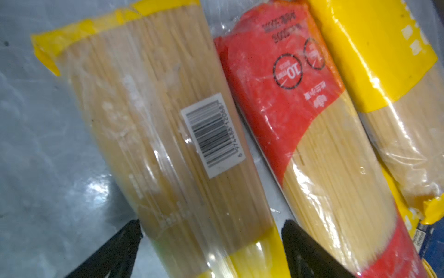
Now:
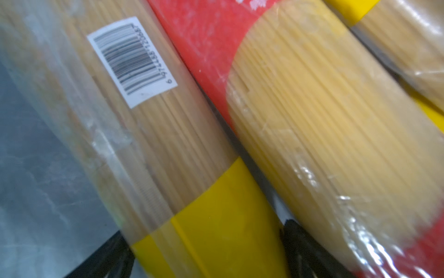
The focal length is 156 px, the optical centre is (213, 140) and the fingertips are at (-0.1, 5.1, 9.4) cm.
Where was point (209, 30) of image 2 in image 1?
[284, 117]
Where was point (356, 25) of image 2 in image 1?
[362, 113]
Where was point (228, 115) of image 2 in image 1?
[285, 180]
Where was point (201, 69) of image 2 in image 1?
[271, 142]
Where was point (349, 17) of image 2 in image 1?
[360, 108]
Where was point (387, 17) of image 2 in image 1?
[382, 118]
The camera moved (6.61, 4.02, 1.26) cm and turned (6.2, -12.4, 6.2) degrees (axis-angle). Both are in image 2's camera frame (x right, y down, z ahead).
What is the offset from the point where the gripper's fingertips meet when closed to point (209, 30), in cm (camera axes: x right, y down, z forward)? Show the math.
Same point in image 1: (284, 117)
Lens distortion: small
With the camera's turn undone = (284, 117) rotated by (-6.2, 12.4, -6.2) degrees = (326, 122)
Disparity in x = 326 - 209 = 117 px
Pixels from centre = 326 - 213 = 113 px
Depth = (focal length · move right - pixels from centre · move ahead) / disparity = (156 · 6.61 - 113 · 1.26) / 117 = (1031.16 - 142.38) / 117 = 888.78 / 117 = 7.6 cm
Right of the camera ≈ -0.2 cm
Down from the camera ≈ -5.0 cm
From the fingertips = (right, down, depth) - fingertips = (-0.2, -5.0, 7.6) - (-0.1, 5.1, 9.4) = (-0.1, -10.1, -1.8) cm
Between the fingers? no
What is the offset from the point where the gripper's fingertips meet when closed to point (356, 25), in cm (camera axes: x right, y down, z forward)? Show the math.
Same point in image 1: (362, 113)
Lens distortion: small
With the camera's turn undone = (362, 113) rotated by (-6.2, 12.4, -6.2) degrees = (435, 103)
Disparity in x = 435 - 356 = 79 px
Pixels from centre = 435 - 213 = 222 px
Depth = (focal length · move right - pixels from centre · move ahead) / disparity = (156 · 6.61 - 222 · 1.26) / 79 = (1031.16 - 279.72) / 79 = 751.44 / 79 = 9.5 cm
Right of the camera ≈ 8.8 cm
Down from the camera ≈ -6.6 cm
From the fingertips = (right, down, depth) - fingertips = (8.8, -6.6, 9.5) - (-0.1, 5.1, 9.4) = (8.9, -11.7, 0.1) cm
Between the fingers? no
